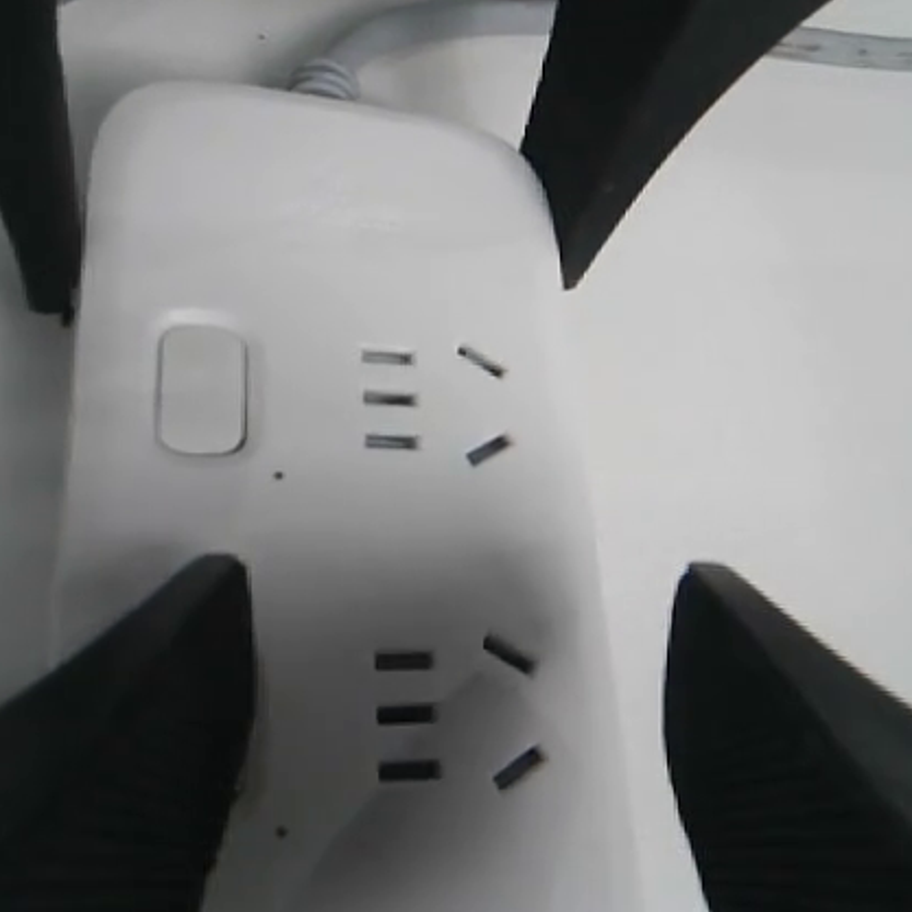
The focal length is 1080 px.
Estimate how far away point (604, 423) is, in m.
0.178
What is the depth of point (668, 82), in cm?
13.5
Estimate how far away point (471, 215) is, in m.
0.148
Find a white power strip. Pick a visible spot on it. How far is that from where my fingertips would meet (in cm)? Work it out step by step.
Where the fingertips would meet: pixel (459, 695), depth ≈ 12.0 cm
White power strip: pixel (320, 386), depth ≈ 13.2 cm
Forward = object depth - fingertip depth = 13.2 - 12.0 = 1.2 cm
Right of the fingertips ≈ -1.7 cm
Down from the fingertips ≈ -3.5 cm
Straight-line distance = √(forward² + right² + down²) = √(1.2² + (-1.7)² + (-3.5)²) = 4.1 cm
